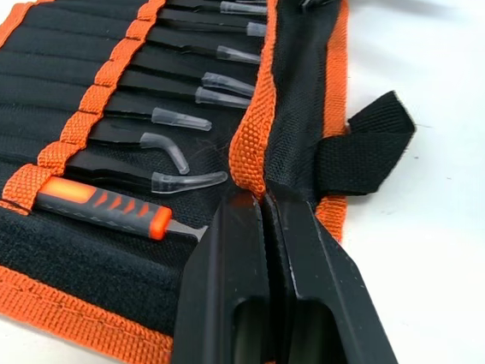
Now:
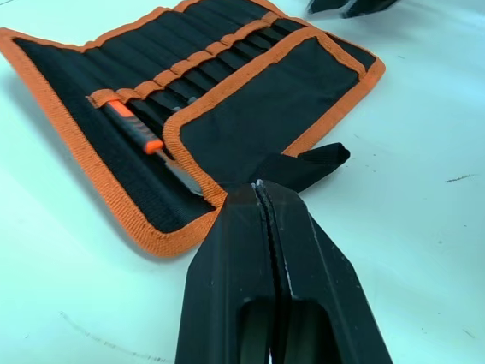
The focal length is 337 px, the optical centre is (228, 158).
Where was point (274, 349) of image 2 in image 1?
on the gripper
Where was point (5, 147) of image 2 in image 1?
out of view
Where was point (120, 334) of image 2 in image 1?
out of view
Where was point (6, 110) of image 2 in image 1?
out of view
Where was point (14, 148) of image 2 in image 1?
out of view
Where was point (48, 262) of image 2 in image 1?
out of view
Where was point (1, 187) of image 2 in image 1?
out of view
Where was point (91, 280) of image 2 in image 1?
out of view
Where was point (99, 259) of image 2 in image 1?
out of view
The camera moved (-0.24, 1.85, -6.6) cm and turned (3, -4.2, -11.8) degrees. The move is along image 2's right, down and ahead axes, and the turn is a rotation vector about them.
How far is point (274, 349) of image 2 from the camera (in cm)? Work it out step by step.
Match in image 1: it moves with the camera, so can't triangulate
Depth ≈ 6.2 cm
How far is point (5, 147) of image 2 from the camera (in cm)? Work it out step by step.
Match in image 1: out of view, so can't triangulate
Depth ≈ 17.4 cm
